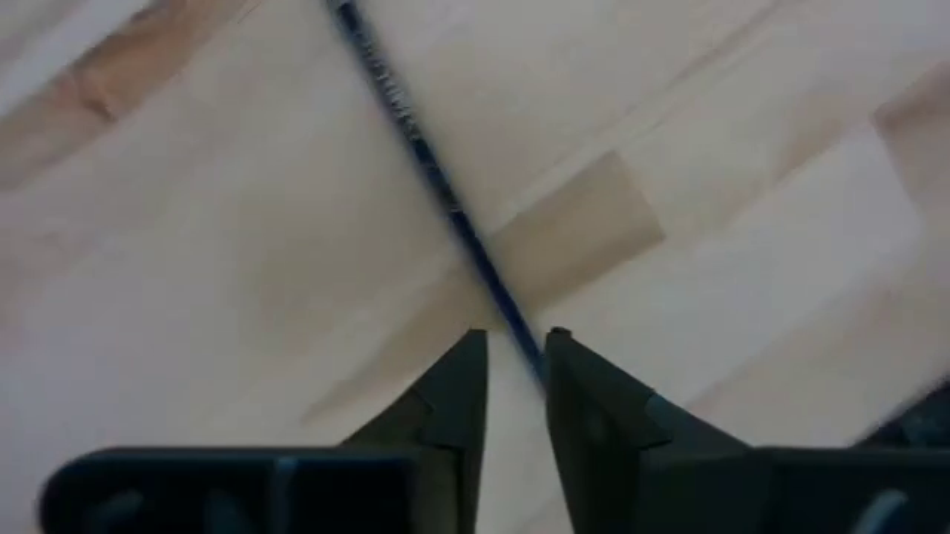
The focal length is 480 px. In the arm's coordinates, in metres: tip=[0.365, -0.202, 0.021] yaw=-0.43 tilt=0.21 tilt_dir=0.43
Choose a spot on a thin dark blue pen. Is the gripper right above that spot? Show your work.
Thin dark blue pen: pixel (423, 165)
Where the gripper would land: (500, 319)
Offset right in the image ≈ -0.021 m
Offset up in the image ≈ 0.043 m
Image right, in the arm's axes = (cos(yaw), sin(yaw)) = (cos(-0.43), sin(-0.43)) = (0.909, -0.417)
Image up, in the arm's axes = (-sin(yaw), cos(yaw)) = (0.417, 0.909)
Move = offset right × image right + offset up × image up = -0.021 × (0.909, -0.417) + 0.043 × (0.417, 0.909) = (-0.001, 0.048) m
Target = tip + move = (0.365, -0.202) + (-0.001, 0.048) = (0.364, -0.154) m
Length of the move = √((-0.001)² + 0.048²) = 0.048 m
Lined up (within 0.02 m)? 0.048 ≥ 0.02, so no
